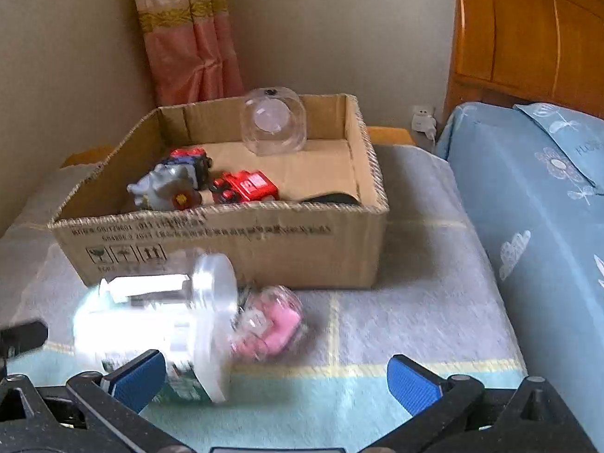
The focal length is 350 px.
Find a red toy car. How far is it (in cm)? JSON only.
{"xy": [244, 186], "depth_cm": 28.7}
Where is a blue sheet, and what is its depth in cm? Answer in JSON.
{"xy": [563, 299], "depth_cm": 41.7}
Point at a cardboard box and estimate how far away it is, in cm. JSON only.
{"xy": [293, 244], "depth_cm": 22.7}
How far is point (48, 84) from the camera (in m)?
0.454
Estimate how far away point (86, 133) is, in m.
0.590
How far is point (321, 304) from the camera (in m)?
0.256
